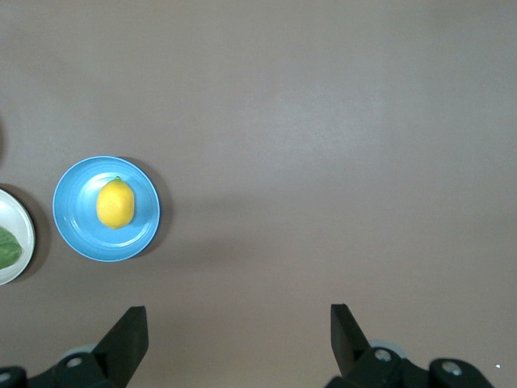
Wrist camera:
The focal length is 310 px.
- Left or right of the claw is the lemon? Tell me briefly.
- Left for the lemon.
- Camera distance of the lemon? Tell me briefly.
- Maybe 53.6 cm.
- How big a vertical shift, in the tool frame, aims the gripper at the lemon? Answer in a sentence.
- Offset is 0.5 cm up.
